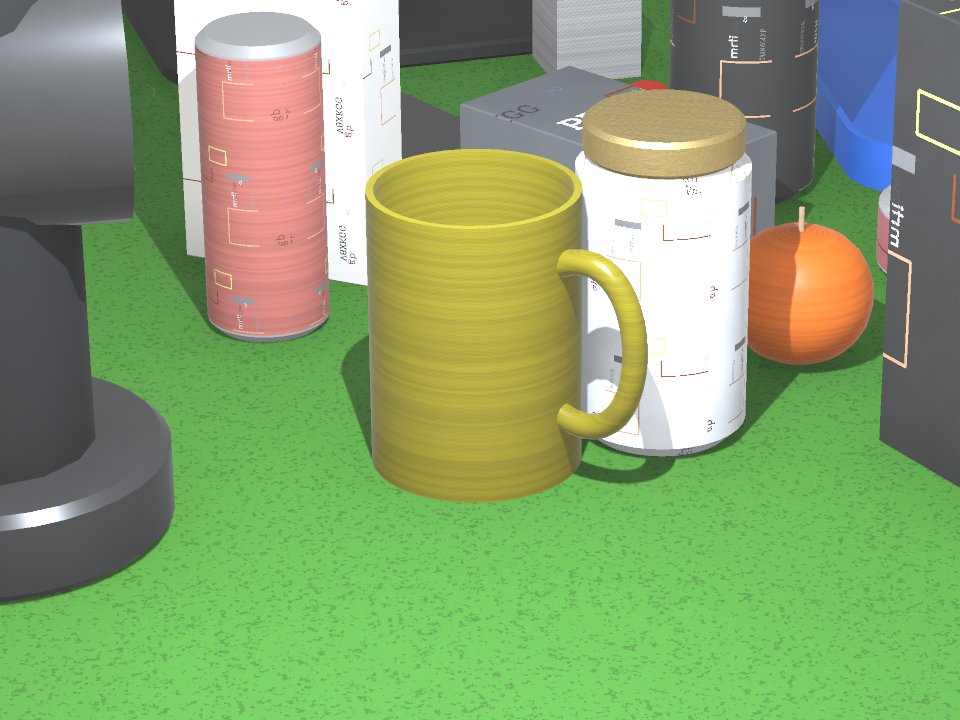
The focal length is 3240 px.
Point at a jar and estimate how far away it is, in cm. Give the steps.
Location: (673, 260)
Edges: (663, 89), (663, 455)
Apparent size = 455 − 89 = 366 px
Physical size ≈ 14.5 cm
Distance from the camera = focal length × physical size / apparent size = 3240 × 14.5 / 366 = 128.4 cm
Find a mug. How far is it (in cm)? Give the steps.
Location: (485, 325)
Edges: (503, 150), (512, 499)
Apparent size = √((512 − 503)² + (499 − 150)²) = 349 px
Physical size ≈ 13.9 cm
Distance from the camera = focal length × physical size / apparent size = 3240 × 13.9 / 349 = 129.0 cm
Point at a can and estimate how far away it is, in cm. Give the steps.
Location: (263, 175)
Edges: (256, 12), (272, 341)
Apparent size = √((272 − 256)² + (341 − 12)²) = 329 px
Physical size ≈ 14.1 cm
Distance from the camera = focal length × physical size / apparent size = 3240 × 14.1 / 329 = 138.9 cm
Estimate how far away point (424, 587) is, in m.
1.192
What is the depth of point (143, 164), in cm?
158.7
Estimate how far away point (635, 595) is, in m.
1.185
